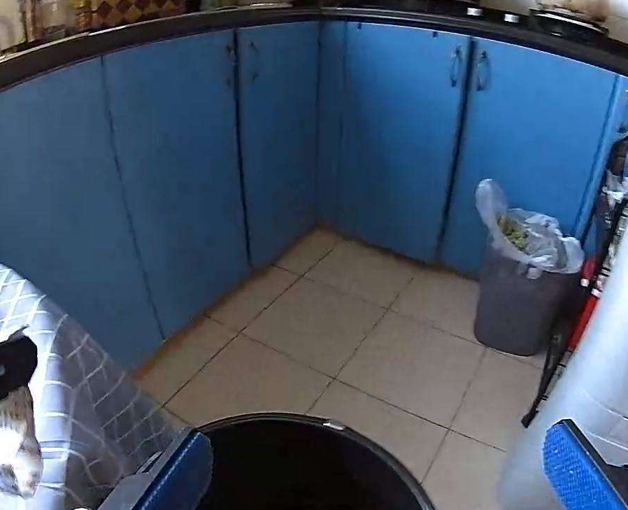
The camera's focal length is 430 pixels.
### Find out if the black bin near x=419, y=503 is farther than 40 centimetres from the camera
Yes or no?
No.

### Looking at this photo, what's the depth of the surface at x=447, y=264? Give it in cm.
About 132.6 centimetres.

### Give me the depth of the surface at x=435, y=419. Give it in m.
The surface at x=435, y=419 sits about 0.894 metres away.

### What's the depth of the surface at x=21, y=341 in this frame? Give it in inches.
About 4.8 inches from the camera.

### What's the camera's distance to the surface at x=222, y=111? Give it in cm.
About 99.1 centimetres from the camera.

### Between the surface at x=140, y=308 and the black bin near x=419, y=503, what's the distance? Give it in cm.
About 87.0 centimetres apart.

